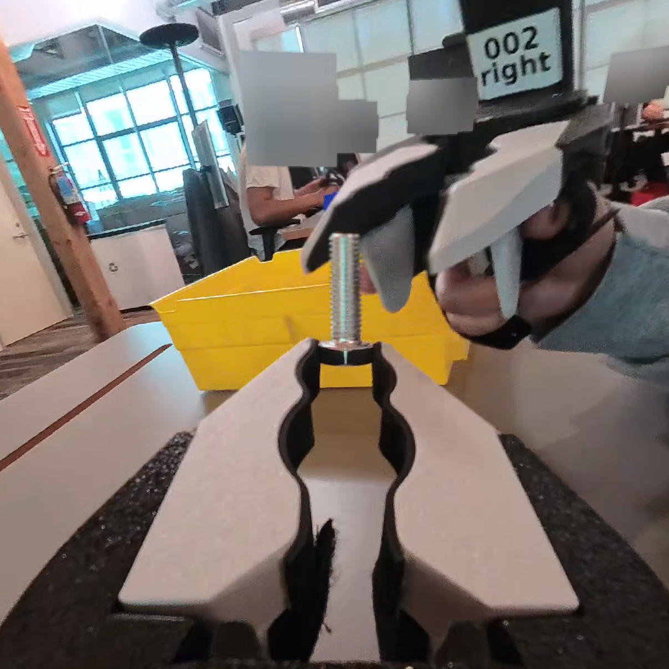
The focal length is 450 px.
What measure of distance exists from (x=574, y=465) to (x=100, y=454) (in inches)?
14.97

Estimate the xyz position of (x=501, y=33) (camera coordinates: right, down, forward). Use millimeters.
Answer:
(76, -131, 219)

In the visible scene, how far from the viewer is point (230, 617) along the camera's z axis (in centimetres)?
6.0

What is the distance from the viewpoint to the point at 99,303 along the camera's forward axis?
11.775 feet

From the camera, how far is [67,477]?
0.367 m

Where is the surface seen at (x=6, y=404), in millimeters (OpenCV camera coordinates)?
(-420, 97, 579)

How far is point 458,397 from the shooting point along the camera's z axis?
0.362 meters

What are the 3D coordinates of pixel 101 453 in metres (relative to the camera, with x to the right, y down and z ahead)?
(-0.207, 0.111, 0.394)

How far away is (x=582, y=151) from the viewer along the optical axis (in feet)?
0.504

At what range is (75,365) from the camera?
695 millimetres

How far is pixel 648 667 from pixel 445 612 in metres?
0.026

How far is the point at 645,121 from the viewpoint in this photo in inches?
159.58

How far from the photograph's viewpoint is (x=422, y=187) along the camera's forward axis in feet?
0.632

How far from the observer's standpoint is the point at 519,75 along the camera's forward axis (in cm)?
22.7
